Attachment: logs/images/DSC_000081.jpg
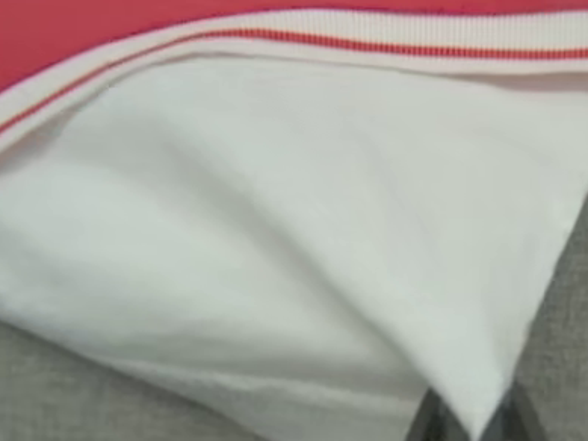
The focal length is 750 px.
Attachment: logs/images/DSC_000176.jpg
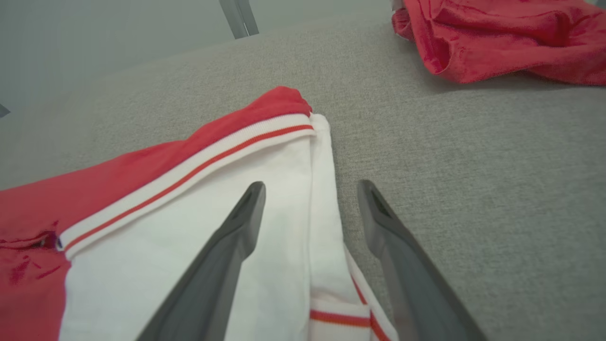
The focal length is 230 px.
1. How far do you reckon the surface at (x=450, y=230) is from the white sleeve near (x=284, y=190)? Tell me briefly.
Estimated: 8.9cm.
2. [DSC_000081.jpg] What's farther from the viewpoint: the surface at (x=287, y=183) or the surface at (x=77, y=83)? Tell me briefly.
The surface at (x=77, y=83), by depth.
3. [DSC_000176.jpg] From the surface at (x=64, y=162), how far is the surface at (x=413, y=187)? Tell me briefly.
Estimated: 31.7cm.
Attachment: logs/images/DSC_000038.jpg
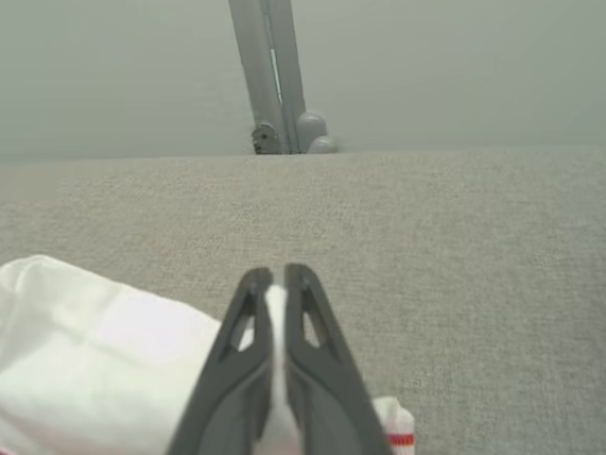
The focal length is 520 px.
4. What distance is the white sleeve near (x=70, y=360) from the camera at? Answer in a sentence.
Its depth is about 12.7cm.
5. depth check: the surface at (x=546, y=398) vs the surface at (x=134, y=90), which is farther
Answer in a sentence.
The surface at (x=134, y=90) is deeper.
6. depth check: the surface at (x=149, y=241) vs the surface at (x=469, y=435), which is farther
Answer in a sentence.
The farther one is the surface at (x=149, y=241).
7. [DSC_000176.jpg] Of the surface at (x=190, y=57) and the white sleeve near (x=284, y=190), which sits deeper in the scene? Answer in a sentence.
That's the surface at (x=190, y=57).
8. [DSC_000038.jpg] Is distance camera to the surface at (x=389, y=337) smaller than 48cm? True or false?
true
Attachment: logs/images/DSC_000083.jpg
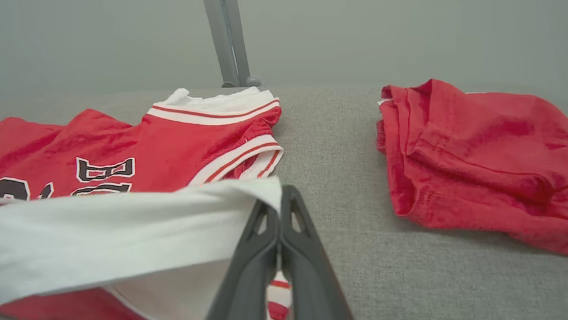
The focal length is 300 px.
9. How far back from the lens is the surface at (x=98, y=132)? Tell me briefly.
29.8cm or so.
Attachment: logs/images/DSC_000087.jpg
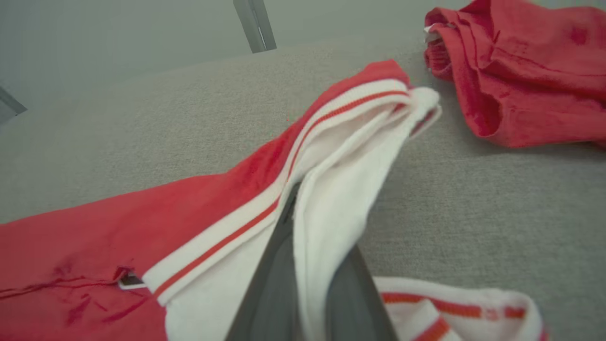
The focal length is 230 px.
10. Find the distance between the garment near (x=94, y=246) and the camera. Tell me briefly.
Estimated at 15.2cm.
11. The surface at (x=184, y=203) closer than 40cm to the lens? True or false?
true
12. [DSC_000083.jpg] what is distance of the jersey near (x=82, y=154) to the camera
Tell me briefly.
Maybe 28.5cm.
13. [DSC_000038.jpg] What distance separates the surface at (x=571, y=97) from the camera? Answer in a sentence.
I'd say 64.1cm.
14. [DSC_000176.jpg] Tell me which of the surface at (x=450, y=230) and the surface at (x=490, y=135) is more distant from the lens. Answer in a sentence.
That would be the surface at (x=490, y=135).
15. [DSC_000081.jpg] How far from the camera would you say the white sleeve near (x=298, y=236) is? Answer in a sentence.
I'd say 12.6cm.
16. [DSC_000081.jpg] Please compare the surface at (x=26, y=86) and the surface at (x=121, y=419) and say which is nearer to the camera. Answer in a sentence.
It's the surface at (x=121, y=419).
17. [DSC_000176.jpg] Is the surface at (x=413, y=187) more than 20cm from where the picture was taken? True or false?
false
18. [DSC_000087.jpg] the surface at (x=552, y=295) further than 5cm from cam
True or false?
true
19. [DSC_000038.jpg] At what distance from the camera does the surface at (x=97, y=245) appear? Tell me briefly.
About 31.6cm from the camera.
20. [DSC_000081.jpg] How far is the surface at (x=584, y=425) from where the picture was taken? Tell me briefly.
Somewhere near 11.5cm.
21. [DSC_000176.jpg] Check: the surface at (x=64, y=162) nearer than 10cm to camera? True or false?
false
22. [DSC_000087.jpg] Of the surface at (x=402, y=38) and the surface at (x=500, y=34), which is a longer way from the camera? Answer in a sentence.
The surface at (x=402, y=38) is further.
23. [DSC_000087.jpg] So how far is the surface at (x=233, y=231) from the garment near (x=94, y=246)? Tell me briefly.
roughly 10.8cm
